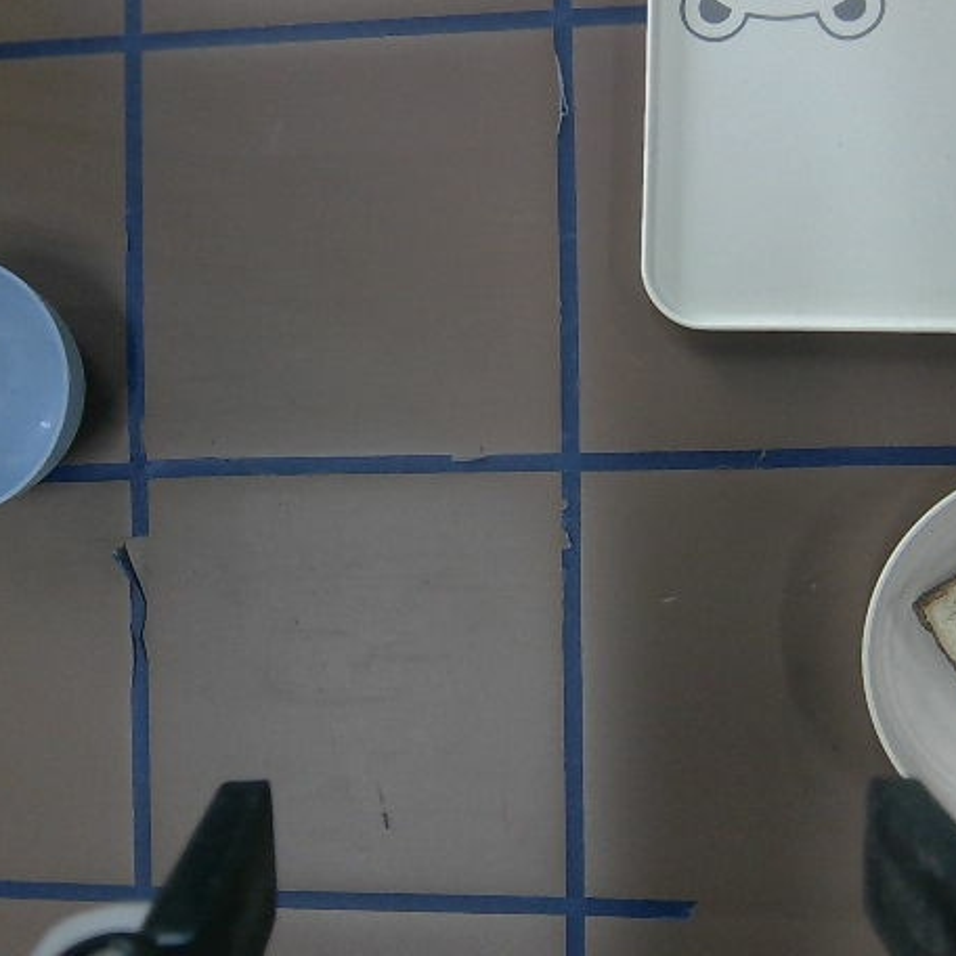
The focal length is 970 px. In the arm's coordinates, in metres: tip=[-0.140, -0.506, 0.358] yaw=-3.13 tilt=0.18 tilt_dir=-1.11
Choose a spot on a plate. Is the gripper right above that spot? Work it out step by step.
Plate: pixel (938, 736)
Going straight down, the gripper lands at: (569, 596)
Error right in the image ≈ 0.187 m
Error up in the image ≈ -0.074 m
Image right, in the arm's axes = (cos(yaw), sin(yaw)) = (cos(-3.13), sin(-3.13)) = (-1.000, -0.012)
Image up, in the arm's axes = (-sin(yaw), cos(yaw)) = (0.012, -1.000)
Move = error right × image right + error up × image up = 0.187 × (-1.000, -0.012) + (-0.074) × (0.012, -1.000) = (-0.188, 0.072) m
New position = tip + move = (-0.140, -0.506) + (-0.188, 0.072) = (-0.328, -0.434) m
Length of the move = √((-0.188)² + 0.072²) = 0.201 m
Lined up (within 0.02 m)? 0.201 ≥ 0.02, so no
